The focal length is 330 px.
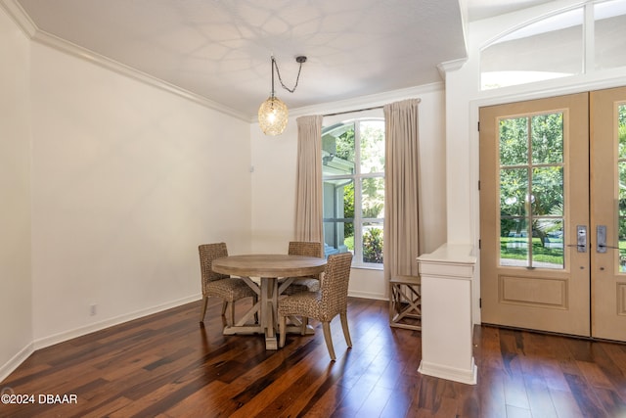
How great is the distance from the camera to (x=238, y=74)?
3977 millimetres

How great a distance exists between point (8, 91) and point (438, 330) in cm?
384

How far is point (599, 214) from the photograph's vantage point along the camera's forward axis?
3092mm

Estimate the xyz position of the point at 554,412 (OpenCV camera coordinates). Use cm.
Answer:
(147, 124, 203)

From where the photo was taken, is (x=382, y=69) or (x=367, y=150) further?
(x=367, y=150)

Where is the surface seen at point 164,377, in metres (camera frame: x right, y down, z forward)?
(-1.11, 1.26, 2.49)

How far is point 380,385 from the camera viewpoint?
7.72ft

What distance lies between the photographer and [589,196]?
10.3 feet

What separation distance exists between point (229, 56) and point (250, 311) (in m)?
2.64

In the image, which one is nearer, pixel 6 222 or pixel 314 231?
pixel 6 222

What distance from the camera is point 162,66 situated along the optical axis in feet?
12.2

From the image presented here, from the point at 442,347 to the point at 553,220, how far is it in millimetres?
1871

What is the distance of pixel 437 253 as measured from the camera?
9.46 feet

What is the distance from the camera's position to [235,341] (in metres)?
3.19

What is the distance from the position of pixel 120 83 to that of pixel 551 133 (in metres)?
4.59

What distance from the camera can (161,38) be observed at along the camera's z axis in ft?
10.2

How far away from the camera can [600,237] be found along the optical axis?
10.1 ft

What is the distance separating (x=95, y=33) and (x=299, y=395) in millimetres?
3501

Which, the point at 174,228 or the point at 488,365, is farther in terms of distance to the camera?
the point at 174,228

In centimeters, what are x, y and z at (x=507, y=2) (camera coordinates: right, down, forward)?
(189, -201, 324)

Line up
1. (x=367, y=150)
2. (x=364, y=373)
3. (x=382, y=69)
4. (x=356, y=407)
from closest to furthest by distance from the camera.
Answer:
(x=356, y=407) < (x=364, y=373) < (x=382, y=69) < (x=367, y=150)

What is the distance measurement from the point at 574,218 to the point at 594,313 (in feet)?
2.96

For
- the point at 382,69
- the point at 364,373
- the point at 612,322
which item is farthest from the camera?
the point at 382,69
